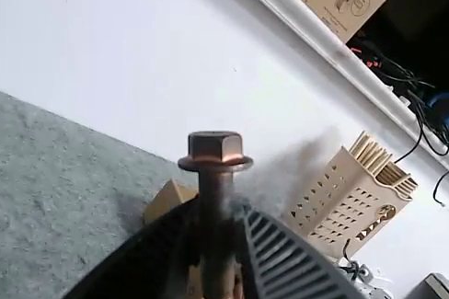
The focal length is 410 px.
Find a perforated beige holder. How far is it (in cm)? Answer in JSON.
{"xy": [361, 189], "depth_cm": 56.1}
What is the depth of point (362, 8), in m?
0.57
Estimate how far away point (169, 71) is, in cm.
48.3
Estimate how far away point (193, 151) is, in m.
0.11
